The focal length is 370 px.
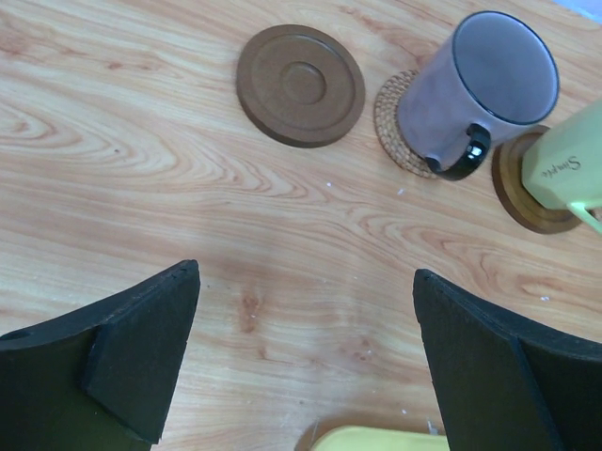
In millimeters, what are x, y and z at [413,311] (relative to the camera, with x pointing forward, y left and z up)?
(294, -85, -66)

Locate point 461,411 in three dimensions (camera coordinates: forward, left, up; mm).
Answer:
(103, -44, -52)

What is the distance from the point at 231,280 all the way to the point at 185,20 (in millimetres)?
217

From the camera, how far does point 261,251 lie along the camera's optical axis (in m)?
0.27

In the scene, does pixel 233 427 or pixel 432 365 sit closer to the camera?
pixel 432 365

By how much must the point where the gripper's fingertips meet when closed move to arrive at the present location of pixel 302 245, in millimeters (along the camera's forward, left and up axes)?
(133, 3, 6)

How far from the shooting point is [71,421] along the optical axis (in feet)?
0.24

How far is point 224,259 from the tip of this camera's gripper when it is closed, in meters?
0.13

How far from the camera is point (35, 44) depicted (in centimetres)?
26.4

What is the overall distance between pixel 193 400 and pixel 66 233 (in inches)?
5.49

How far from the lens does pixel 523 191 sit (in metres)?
0.34

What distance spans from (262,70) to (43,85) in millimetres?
159

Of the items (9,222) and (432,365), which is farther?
(9,222)

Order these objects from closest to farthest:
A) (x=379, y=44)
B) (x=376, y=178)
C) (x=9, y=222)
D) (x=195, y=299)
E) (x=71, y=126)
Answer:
1. (x=195, y=299)
2. (x=9, y=222)
3. (x=71, y=126)
4. (x=376, y=178)
5. (x=379, y=44)

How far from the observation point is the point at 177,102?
28.2 cm

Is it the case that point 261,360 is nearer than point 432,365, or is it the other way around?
point 432,365

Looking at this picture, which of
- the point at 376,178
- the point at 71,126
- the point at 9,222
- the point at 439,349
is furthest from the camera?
the point at 376,178

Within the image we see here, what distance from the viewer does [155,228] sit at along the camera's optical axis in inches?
10.16

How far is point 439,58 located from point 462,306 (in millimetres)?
212

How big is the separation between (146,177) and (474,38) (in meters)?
0.27

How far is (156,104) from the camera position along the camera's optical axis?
0.911 ft

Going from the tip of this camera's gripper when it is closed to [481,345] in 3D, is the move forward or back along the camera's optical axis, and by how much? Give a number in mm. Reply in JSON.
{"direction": "back", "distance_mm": 57}

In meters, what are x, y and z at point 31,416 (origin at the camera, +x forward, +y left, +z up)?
(0.063, 0.048, -0.033)

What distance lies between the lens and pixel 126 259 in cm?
24.8

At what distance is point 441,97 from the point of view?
0.26 meters

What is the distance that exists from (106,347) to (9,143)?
0.24 metres

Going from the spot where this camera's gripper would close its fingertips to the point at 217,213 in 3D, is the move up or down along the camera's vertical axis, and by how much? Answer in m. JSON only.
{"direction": "up", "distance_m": 0.030}
